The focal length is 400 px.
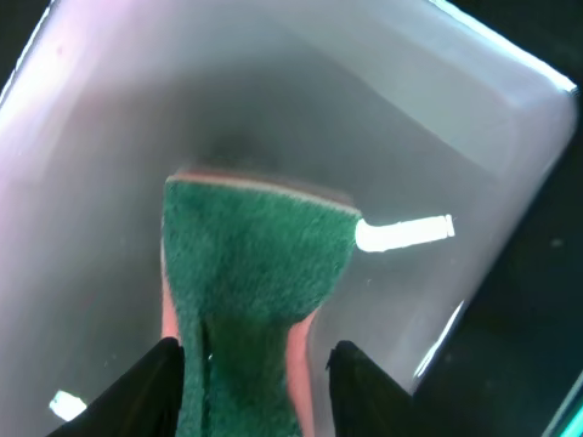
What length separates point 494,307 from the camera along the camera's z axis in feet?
0.43

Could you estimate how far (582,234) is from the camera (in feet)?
0.39

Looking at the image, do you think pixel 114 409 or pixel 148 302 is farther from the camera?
pixel 148 302

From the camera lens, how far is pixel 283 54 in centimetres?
13.2

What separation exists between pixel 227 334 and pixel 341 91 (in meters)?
0.09

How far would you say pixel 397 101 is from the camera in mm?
135

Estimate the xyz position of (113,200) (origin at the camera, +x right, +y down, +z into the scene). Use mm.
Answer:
(-61, -6, 129)

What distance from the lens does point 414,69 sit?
0.442 ft

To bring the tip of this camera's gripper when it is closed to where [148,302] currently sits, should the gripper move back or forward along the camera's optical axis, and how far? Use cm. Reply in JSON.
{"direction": "forward", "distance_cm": 3.6}

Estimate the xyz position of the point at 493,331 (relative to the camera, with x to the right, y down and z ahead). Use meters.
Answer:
(0.062, 0.035, 0.126)

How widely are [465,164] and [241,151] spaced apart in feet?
0.25

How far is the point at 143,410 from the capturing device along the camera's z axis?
6.2 centimetres

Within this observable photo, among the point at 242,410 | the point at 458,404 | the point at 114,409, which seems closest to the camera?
the point at 114,409

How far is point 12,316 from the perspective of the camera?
127 mm

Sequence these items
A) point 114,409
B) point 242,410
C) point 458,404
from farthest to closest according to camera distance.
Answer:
point 458,404
point 242,410
point 114,409

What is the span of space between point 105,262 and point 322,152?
8.3cm

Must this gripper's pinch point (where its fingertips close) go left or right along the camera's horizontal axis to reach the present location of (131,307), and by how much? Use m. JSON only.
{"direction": "left", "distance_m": 0.046}

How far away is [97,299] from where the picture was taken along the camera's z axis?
12.9 cm

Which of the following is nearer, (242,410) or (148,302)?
(242,410)

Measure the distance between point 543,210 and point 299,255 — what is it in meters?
0.09

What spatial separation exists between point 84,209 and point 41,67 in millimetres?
50

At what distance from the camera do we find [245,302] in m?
0.10

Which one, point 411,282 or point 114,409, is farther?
point 411,282

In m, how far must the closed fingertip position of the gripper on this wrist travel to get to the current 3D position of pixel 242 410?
0.02

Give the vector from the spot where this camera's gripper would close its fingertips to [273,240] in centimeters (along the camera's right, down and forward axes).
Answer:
(0.4, -2.8, 0.7)

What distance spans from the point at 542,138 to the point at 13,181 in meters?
0.18

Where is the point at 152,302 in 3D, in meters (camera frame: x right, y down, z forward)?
(-0.047, 0.029, 0.130)
